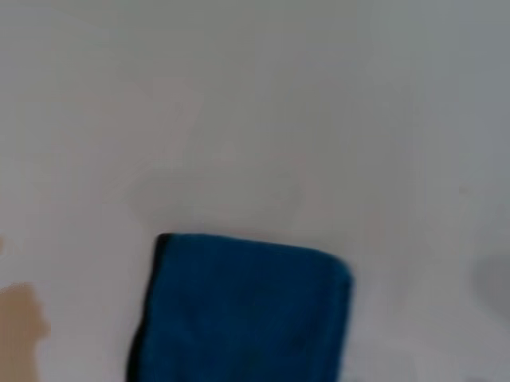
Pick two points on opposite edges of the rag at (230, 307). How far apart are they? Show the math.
Real span ~ 11.9 cm
Edges: (144, 307), (349, 307)
Span in pixels = 349 - 144 = 205 px
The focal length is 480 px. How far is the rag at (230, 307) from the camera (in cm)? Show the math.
Depth = focal length * real span / span in pixels = 480 * 11.9 / 205 = 27.9 cm
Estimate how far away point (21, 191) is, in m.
0.34
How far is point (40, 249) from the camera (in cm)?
31.9
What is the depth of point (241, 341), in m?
0.27
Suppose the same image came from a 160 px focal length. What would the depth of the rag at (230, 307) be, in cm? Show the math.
Depth = focal length * real span / span in pixels = 160 * 11.9 / 205 = 9.3 cm
